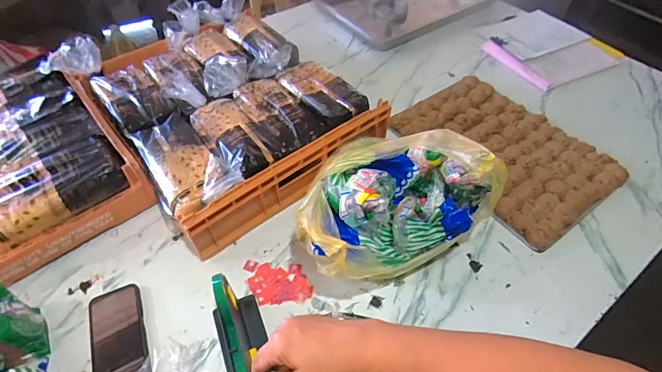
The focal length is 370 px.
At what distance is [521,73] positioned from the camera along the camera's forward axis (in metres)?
0.994

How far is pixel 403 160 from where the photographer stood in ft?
2.055

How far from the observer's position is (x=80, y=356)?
1.914ft

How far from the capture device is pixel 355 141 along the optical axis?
0.713 m

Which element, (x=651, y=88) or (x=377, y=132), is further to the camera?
(x=651, y=88)

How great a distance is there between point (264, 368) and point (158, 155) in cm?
45.9

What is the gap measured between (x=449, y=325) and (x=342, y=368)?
0.336 m

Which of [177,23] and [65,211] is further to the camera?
[177,23]

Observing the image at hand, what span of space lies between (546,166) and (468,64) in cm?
42.1

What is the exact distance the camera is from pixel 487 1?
1.236 meters

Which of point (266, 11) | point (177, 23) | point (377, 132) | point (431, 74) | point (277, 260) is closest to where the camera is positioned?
point (277, 260)

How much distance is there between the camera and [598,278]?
2.188 ft

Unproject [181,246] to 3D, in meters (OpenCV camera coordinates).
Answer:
(-0.287, 0.115, 0.710)

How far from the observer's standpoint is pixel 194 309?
63.4 cm

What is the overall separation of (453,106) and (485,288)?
457 mm

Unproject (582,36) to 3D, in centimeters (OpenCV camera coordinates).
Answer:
(75.5, -44.9, 110.9)

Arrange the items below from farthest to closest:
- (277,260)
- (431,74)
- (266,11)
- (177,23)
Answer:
(266,11) → (431,74) → (177,23) → (277,260)

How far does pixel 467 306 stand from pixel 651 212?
471 mm

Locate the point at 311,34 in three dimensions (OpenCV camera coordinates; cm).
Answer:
(-6.0, -47.5, 116.0)

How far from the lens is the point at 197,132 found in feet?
2.420

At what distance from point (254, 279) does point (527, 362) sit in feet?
1.535

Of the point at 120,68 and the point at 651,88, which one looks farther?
the point at 651,88

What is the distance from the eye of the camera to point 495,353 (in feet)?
1.042
